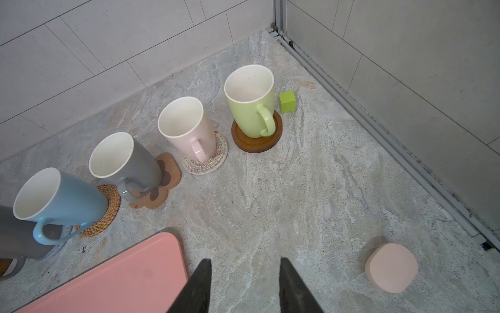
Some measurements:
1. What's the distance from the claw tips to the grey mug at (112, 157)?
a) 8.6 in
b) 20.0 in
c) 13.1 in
c
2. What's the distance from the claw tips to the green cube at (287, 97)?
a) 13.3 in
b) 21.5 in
a
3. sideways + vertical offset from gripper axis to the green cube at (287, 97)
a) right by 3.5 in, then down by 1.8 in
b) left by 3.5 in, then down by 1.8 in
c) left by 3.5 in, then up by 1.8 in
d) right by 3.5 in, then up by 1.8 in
d
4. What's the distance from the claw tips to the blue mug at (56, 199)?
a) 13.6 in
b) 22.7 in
a
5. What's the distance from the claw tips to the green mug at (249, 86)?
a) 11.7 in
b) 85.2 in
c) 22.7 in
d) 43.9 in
a
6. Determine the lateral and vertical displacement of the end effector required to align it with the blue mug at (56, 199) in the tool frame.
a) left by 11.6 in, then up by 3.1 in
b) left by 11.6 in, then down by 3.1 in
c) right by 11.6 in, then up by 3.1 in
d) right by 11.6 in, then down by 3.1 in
b
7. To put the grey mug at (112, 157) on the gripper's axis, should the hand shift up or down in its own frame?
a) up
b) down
b
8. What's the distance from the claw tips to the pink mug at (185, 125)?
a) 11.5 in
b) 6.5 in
a
